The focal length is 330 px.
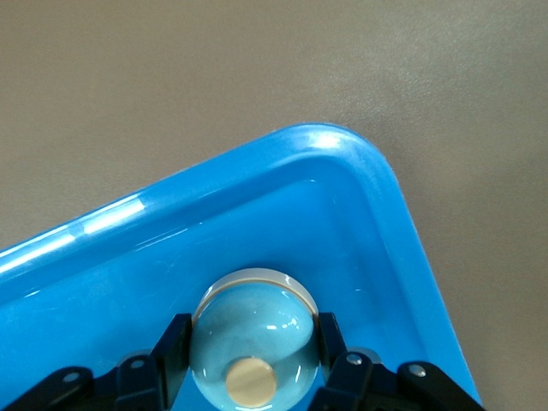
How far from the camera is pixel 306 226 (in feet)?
0.55

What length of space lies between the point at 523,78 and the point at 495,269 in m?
0.10

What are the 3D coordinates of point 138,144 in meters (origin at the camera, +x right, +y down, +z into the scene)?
(-0.071, -0.032, 0.170)

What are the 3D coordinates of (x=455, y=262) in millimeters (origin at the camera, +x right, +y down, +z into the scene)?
(93, 29, 171)

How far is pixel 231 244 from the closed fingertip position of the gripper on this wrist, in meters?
0.04

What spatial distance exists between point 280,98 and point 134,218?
0.09 meters

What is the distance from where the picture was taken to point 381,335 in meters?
0.17

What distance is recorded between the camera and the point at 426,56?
161mm

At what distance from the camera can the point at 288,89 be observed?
0.541 feet

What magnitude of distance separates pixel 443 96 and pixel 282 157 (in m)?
0.09

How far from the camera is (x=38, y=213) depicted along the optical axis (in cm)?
17.6

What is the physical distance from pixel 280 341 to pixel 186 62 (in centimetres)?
13.9

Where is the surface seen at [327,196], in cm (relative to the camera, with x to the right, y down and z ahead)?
(2.6, -0.5, 16.6)

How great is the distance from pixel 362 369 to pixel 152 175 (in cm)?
13.2

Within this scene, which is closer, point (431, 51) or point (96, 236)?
point (96, 236)

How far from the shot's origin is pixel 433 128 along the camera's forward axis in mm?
164

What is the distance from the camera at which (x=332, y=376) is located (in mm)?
103

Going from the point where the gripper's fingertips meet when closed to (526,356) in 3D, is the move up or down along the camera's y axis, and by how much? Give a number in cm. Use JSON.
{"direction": "down", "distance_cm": 2.0}

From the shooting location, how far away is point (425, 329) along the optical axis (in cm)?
14.3

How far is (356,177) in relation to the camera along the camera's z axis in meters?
0.14

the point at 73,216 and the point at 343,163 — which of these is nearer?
the point at 343,163

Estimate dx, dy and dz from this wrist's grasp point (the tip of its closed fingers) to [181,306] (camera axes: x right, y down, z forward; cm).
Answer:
(-3.9, -0.7, 1.2)

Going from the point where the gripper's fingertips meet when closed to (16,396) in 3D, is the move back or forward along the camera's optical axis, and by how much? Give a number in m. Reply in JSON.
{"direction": "forward", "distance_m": 0.020}

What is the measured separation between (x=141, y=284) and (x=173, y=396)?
0.07 meters

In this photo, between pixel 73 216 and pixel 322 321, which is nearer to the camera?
pixel 322 321
